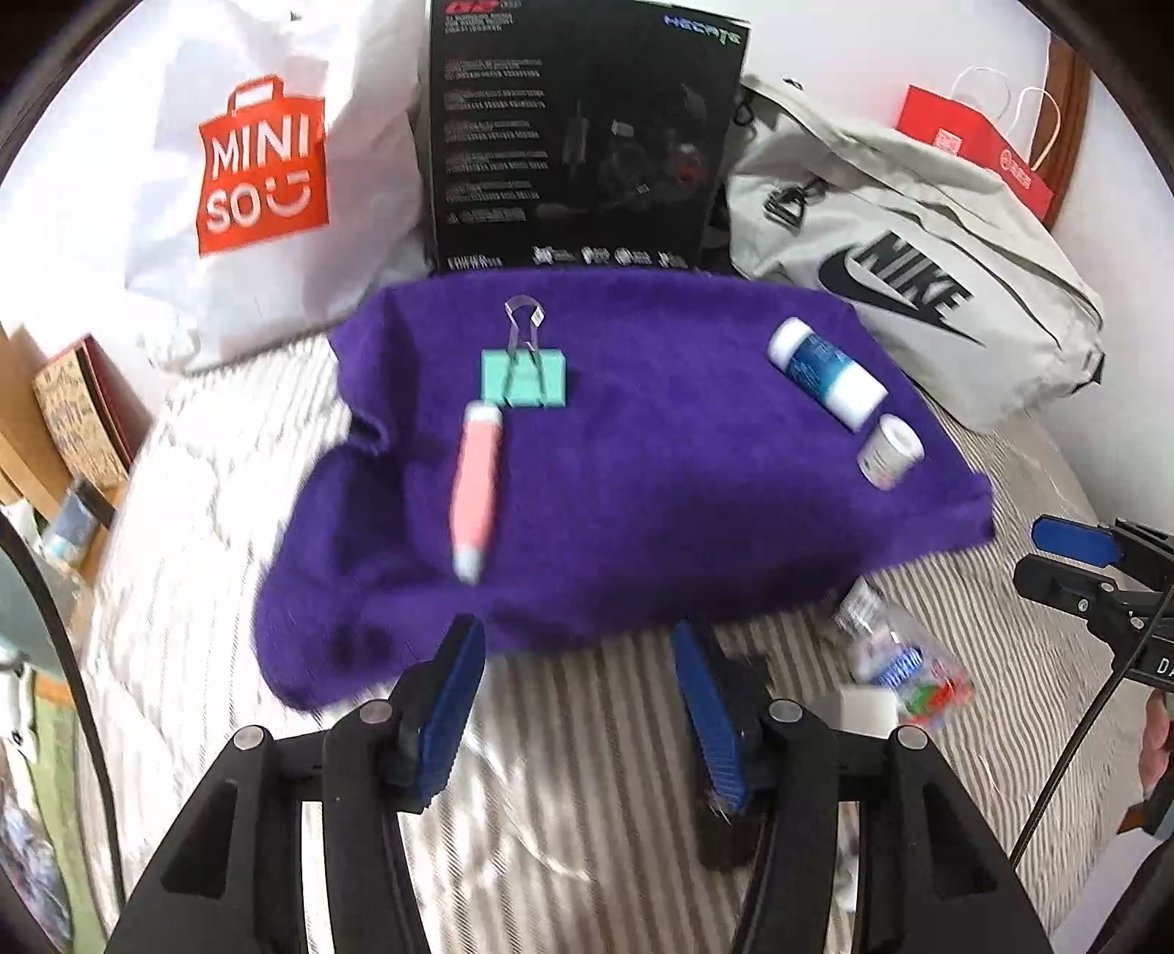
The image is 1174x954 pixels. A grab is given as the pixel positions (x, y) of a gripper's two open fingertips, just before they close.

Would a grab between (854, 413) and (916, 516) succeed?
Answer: No

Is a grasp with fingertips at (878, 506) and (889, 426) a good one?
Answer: Yes

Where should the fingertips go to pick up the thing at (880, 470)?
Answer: [[843, 453], [919, 467]]

